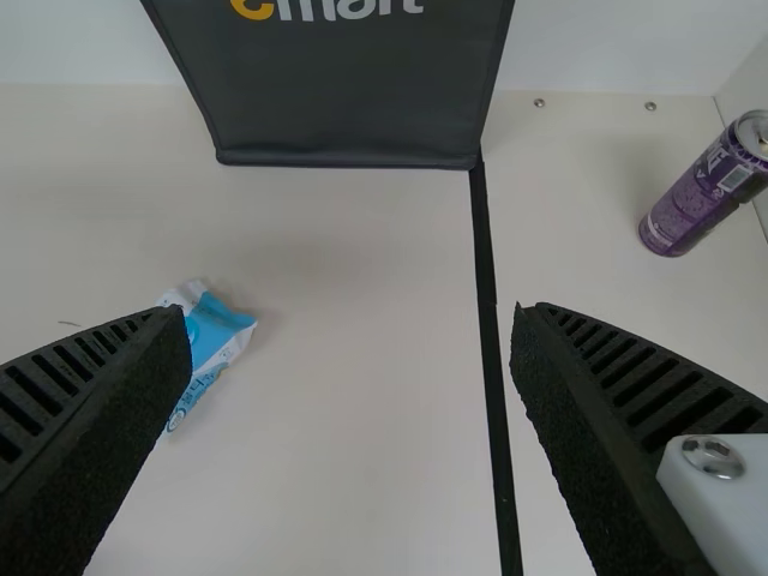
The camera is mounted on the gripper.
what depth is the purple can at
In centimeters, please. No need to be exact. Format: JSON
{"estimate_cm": 38}
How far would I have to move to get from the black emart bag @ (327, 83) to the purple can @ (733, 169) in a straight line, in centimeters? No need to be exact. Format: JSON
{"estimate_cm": 36}
